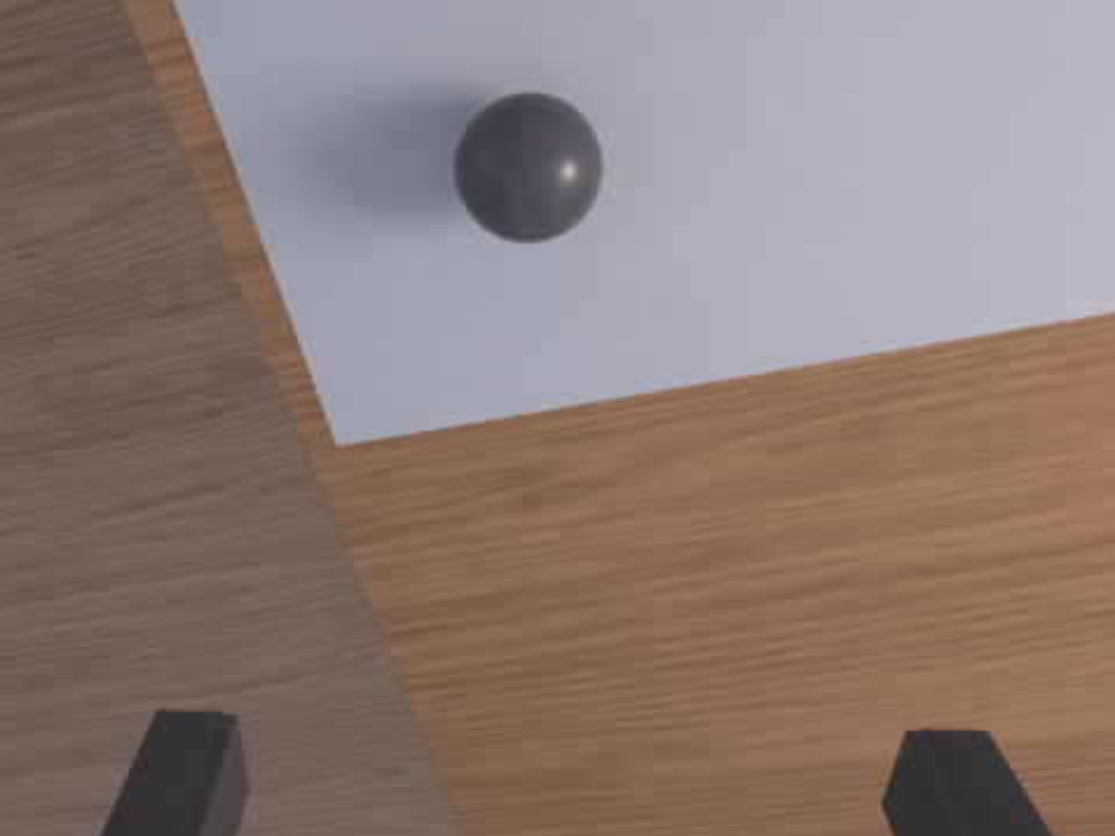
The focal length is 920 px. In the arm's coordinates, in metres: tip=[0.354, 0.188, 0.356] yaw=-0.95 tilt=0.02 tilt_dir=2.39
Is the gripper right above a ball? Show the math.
Ball: pixel (528, 167)
Spot straight below the gripper: (528, 70)
Offset right in the picture ~ 0.001 m
Offset up in the picture ~ -0.025 m
Picture right, in the arm's axes = (cos(yaw), sin(yaw)) = (cos(-0.95), sin(-0.95)) = (0.582, -0.813)
Picture up, in the arm's axes = (-sin(yaw), cos(yaw)) = (0.813, 0.582)
Move = offset right * picture right + offset up * picture up = 0.001 * (0.582, -0.813) + (-0.025) * (0.813, 0.582) = (-0.020, -0.015) m
New position = tip + move = (0.354, 0.188) + (-0.020, -0.015) = (0.334, 0.173) m
Distance to move = sqrt((-0.020)**2 + (-0.015)**2) = 0.025 m
Lined up (within 0.02 m)? 0.025 >= 0.02, so no
